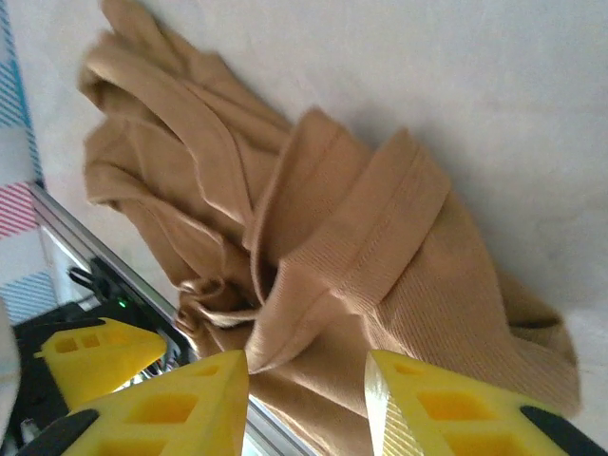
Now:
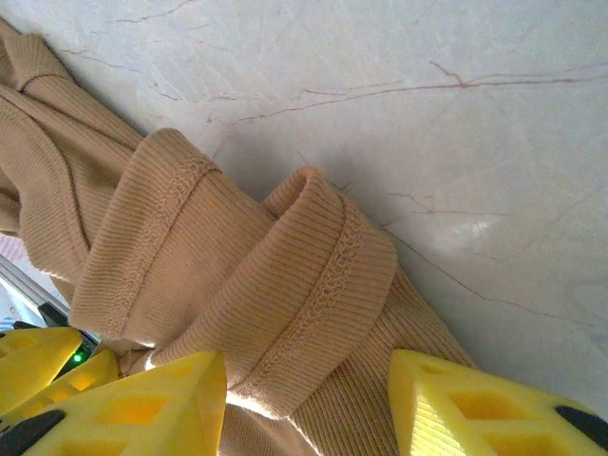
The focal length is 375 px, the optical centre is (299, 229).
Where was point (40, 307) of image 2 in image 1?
[90, 260]
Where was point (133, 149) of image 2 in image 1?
[266, 123]
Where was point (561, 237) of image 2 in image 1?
[532, 192]
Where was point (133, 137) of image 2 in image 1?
[267, 115]
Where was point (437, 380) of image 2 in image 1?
on the gripper
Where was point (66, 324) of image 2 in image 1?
[112, 277]
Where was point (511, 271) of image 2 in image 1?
[504, 212]
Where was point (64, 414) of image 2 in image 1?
on the gripper
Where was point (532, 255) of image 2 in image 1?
[516, 202]
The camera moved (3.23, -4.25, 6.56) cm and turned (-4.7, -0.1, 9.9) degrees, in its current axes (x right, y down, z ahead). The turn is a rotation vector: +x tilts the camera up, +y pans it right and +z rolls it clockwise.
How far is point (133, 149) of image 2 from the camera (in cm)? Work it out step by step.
Same point in image 1: (266, 123)
Lens distortion: small
Without the rotation = (266, 123) rotated by (4.7, 0.1, -9.9) degrees = (245, 97)
Shift in x = 245 - 133 = 112 px
Pixels from centre = 245 - 299 = -54 px
Depth = (focal length * move right - pixels from centre * move ahead) / shift = (375 * 3.23 - (-54) * 6.56) / 112 = (1211.25 - (-354.24)) / 112 = 1565.49 / 112 = 14.0 cm
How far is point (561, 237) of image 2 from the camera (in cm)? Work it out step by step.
Same point in image 1: (532, 192)
Lens distortion: small
Without the rotation = (532, 192) rotated by (4.7, 0.1, -9.9) degrees = (524, 120)
Shift in y = 120 - 237 = -117 px
Pixels from centre = 120 - 229 = -109 px
Depth = (focal length * move down - pixels from centre * move ahead) / shift = (375 * (-4.25) - (-109) * 6.56) / (-117) = (-1593.75 - (-715.04)) / (-117) = -878.71 / (-117) = 7.5 cm
